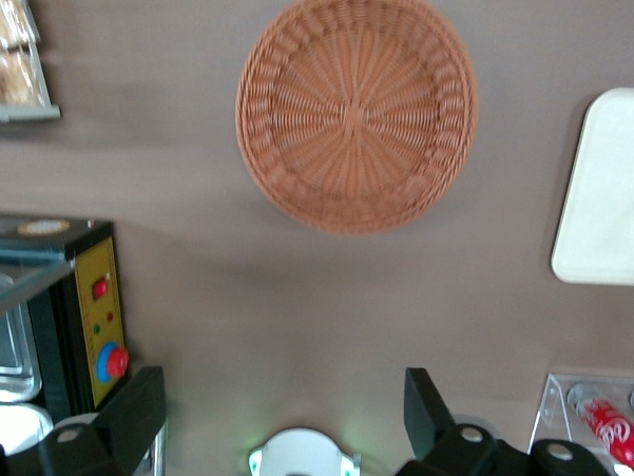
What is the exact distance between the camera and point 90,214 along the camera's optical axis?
0.60 metres

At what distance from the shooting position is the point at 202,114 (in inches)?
21.79

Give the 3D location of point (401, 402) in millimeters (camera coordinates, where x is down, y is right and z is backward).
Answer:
(277, 142, -684)

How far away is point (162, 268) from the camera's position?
0.63 m

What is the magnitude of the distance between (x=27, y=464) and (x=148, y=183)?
0.53 meters

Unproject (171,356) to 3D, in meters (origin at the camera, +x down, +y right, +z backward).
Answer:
(0.196, -0.241, -0.673)

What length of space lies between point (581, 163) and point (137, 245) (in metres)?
0.64

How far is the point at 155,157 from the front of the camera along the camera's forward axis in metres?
0.57

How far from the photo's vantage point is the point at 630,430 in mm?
563

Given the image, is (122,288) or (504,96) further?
(122,288)

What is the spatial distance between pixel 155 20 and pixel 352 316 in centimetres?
49.0

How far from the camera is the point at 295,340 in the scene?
655 mm

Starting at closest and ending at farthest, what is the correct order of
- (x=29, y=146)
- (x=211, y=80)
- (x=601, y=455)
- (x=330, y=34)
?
(x=330, y=34)
(x=211, y=80)
(x=29, y=146)
(x=601, y=455)

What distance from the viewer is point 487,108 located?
0.54 meters

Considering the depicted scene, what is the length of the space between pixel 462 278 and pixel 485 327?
9.5cm

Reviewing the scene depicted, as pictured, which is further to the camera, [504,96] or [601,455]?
[601,455]

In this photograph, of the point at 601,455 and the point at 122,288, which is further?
the point at 601,455

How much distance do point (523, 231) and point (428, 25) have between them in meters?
0.31

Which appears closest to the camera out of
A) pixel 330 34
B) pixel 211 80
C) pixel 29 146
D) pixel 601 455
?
pixel 330 34

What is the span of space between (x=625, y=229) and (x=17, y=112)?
32.41 inches

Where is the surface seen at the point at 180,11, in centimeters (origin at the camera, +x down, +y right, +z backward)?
(-28.5, -17.1, -51.6)

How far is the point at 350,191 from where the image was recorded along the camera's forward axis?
567 millimetres

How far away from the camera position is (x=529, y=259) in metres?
0.60
